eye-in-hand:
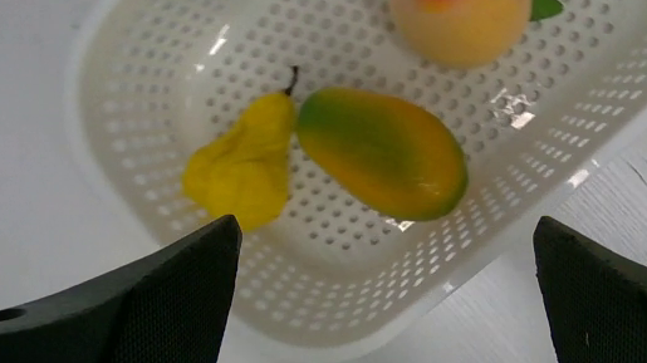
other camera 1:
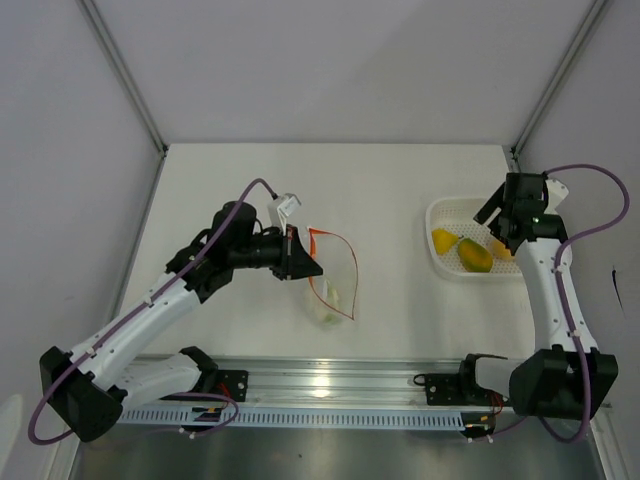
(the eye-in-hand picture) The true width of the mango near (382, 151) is 0.061 meters.
